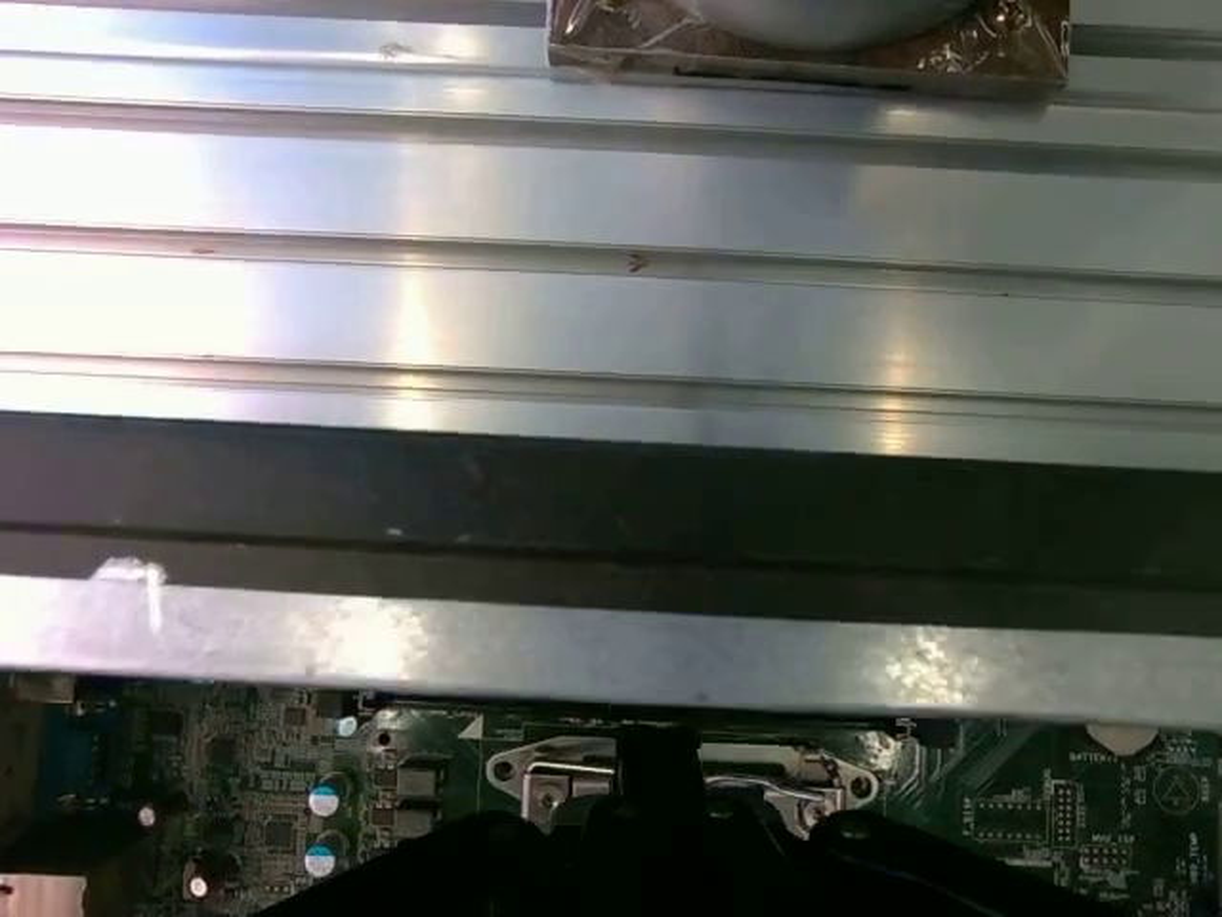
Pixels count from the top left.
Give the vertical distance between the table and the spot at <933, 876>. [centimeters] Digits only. 13.8
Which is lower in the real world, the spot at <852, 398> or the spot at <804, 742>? spot at <852, 398>
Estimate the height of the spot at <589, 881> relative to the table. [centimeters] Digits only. 14.0
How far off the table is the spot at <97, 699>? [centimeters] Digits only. 3.5
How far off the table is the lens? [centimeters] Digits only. 23.4
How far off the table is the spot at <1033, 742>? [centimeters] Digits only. 3.3
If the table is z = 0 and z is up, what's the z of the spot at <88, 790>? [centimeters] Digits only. 4.0
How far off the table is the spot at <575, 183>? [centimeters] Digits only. 0.0
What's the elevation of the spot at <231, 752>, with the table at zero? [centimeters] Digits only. 3.4
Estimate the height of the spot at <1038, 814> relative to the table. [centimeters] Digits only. 3.4
